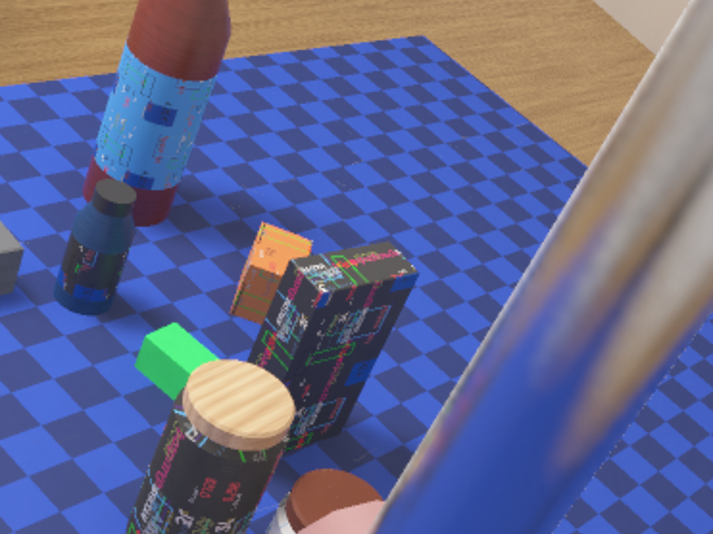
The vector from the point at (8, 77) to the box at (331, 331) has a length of 2037 mm.
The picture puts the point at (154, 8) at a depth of 1046 mm.
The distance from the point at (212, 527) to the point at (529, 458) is 297 mm.
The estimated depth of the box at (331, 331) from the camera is 913 mm.
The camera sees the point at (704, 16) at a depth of 499 mm.
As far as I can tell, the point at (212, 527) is 823 mm from the camera.
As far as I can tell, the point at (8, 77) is 2781 mm from the camera.
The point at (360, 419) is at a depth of 1052 mm.
